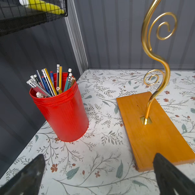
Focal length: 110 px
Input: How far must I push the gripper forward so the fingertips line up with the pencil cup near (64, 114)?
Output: Roughly 14.8 cm.
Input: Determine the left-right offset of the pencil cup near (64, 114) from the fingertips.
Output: Maybe 7.7 cm to the left.
